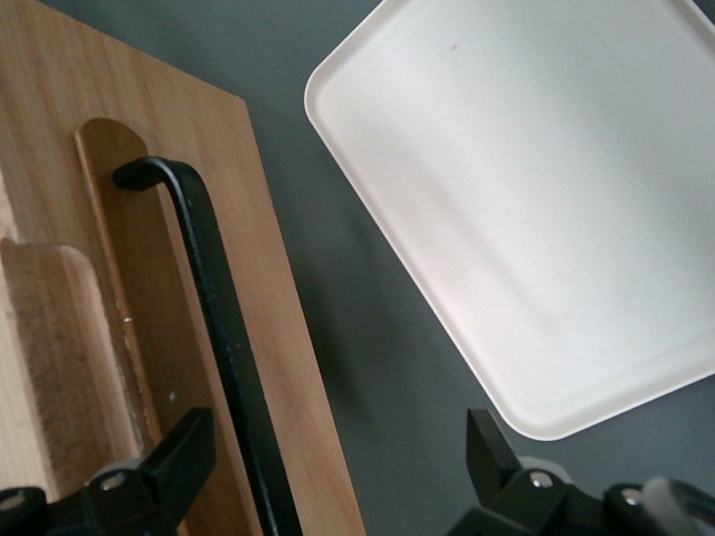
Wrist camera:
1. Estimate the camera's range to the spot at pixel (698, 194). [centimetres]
The camera is 30.4 centimeters from the spot at pixel (698, 194).
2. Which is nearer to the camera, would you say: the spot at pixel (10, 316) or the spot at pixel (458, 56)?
The spot at pixel (10, 316), by the look of it.
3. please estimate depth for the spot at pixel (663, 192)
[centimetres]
Its depth is about 31.2 centimeters.
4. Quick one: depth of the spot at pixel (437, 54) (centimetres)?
I'd say 36.5 centimeters.
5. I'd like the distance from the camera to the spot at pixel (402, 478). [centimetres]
41.7 centimeters.
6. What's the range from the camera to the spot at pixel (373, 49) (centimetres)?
Maybe 38.6 centimeters.
